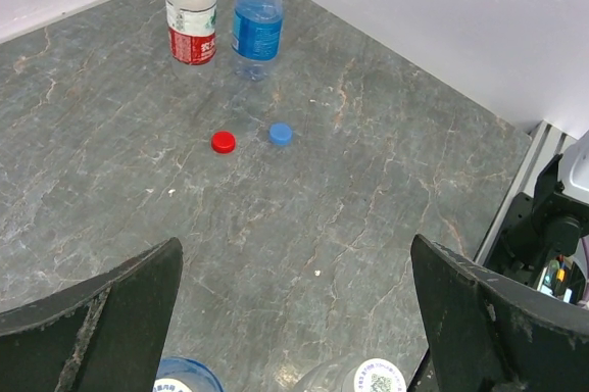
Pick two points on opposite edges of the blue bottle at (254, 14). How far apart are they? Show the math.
Actual size ≈ 6.4 cm
Opposite edges: (235, 13), (282, 17)
Size in the image = √((282 - 235)² + (17 - 13)²) = 47 px
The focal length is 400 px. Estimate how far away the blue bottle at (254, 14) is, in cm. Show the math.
Depth = focal length × actual size / size in the image = 400 × 6.4 / 47 = 54.5 cm
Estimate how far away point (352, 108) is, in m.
0.64
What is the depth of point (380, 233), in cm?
52.2
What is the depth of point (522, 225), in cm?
51.5
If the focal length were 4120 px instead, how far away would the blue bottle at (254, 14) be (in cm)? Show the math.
Depth = focal length × actual size / size in the image = 4120 × 6.4 / 47 = 561.0 cm
